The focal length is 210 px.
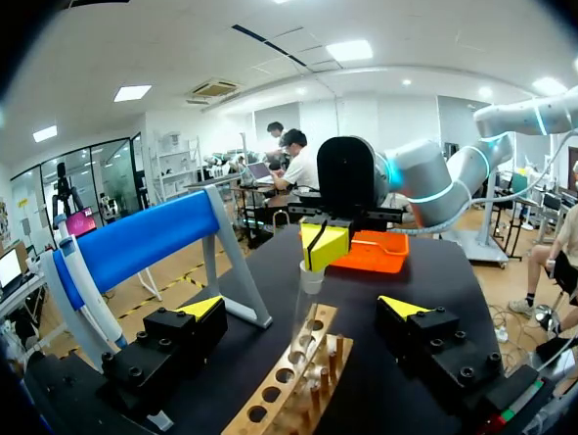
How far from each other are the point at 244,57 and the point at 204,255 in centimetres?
321.1

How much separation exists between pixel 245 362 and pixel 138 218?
28.0 centimetres

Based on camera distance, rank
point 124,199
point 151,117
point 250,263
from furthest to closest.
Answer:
point 124,199 → point 151,117 → point 250,263

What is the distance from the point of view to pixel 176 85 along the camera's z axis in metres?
2.783

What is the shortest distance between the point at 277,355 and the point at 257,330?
73mm

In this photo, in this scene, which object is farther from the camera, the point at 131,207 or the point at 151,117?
the point at 131,207

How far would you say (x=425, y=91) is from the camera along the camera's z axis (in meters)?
3.415

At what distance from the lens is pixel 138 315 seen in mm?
1304

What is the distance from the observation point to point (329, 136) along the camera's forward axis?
5178mm

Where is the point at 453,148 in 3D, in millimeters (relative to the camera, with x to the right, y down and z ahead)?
(3887, -1693, 3605)

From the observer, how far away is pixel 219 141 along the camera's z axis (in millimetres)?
5431

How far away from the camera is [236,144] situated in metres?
5.964

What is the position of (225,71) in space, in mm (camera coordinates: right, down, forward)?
(-1104, -2479, 2761)

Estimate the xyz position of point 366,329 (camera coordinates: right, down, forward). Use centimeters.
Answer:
(14.2, 20.9, 32.7)

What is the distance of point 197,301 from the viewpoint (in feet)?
1.454

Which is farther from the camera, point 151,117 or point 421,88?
point 151,117

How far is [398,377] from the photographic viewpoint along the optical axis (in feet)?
0.698

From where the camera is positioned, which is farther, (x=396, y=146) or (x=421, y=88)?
(x=396, y=146)

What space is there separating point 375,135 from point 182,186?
475.5 cm

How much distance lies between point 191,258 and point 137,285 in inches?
30.99

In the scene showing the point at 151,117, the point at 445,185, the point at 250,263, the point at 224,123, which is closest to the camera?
the point at 445,185

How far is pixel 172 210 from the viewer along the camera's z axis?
26.2 centimetres

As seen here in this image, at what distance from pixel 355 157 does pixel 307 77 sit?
4.093 metres
